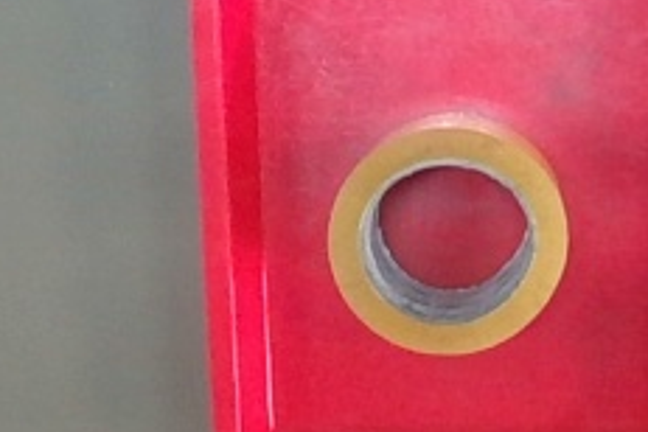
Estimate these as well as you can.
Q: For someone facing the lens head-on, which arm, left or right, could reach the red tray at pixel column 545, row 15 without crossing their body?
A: left
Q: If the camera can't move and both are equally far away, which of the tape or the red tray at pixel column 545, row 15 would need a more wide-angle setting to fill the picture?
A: the red tray
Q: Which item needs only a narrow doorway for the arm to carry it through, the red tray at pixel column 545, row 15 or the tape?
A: the tape
